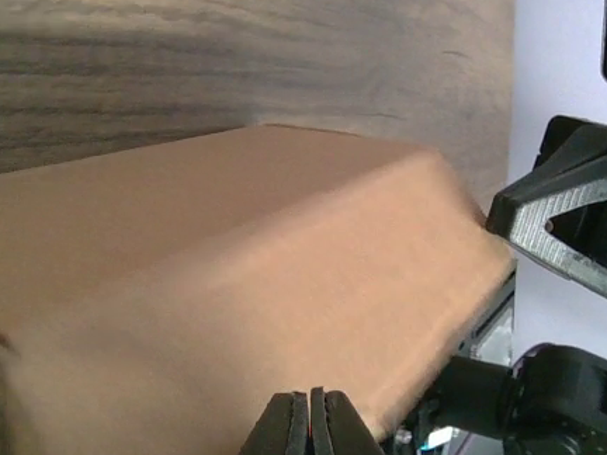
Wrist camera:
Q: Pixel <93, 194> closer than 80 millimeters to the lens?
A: no
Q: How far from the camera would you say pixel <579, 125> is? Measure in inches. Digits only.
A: 9.5
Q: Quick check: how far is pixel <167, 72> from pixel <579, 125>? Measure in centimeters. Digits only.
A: 17.8
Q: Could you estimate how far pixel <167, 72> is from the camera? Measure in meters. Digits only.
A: 0.219
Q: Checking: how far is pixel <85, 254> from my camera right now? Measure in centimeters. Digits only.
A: 10.9
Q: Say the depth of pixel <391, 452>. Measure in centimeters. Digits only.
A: 42.1
